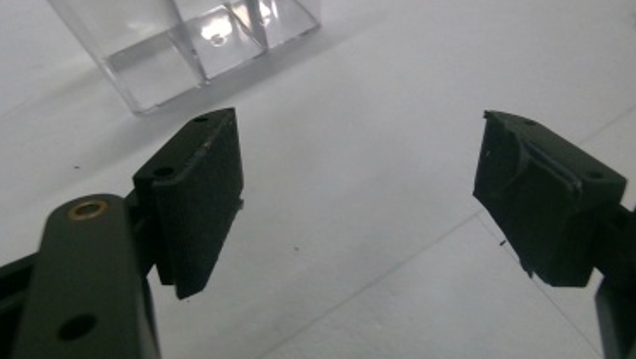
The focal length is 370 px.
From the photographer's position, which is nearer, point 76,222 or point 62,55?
point 76,222

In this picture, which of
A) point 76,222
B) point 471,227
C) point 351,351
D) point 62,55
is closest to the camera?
point 76,222

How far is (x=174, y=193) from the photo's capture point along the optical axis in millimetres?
78

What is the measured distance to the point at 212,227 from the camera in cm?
9.3

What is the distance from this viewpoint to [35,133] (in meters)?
0.207

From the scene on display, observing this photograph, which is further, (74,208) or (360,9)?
(360,9)

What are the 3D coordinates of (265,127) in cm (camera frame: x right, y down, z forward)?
(-2.8, -2.8, 20.2)

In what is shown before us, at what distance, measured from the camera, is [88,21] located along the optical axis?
16.6cm

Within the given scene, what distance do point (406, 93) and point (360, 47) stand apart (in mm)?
45

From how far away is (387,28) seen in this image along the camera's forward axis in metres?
0.234

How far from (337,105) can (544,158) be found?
136 millimetres

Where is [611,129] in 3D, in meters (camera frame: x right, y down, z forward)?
(0.156, -0.027, 0.190)

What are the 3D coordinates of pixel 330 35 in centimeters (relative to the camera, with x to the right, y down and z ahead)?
(0.8, -9.1, 23.4)

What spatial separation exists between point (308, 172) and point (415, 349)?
0.303 feet

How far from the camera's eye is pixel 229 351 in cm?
15.1

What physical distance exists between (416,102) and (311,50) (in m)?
0.073

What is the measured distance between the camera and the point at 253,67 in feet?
0.733

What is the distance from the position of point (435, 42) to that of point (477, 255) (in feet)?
0.442

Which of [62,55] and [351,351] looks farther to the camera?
[62,55]

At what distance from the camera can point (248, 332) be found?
0.505ft

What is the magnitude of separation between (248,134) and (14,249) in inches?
4.63

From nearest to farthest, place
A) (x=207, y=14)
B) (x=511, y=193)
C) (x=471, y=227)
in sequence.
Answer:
(x=511, y=193) < (x=471, y=227) < (x=207, y=14)

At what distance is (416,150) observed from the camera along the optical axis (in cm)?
19.1
